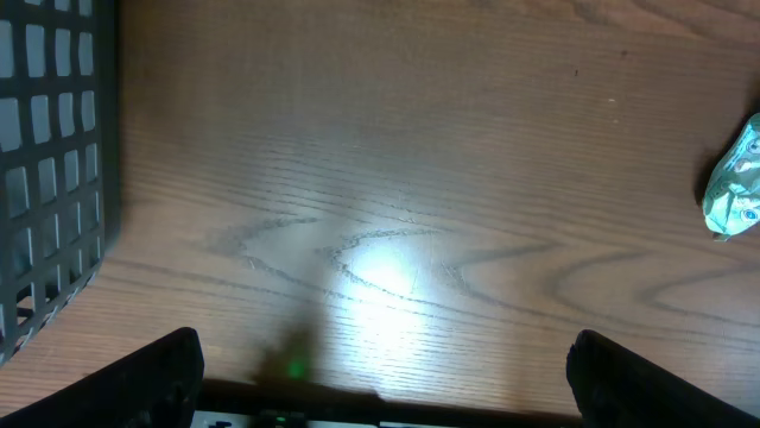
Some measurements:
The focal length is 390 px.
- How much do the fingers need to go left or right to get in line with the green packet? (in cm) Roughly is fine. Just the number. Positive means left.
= -27
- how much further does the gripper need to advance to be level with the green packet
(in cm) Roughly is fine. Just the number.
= 21
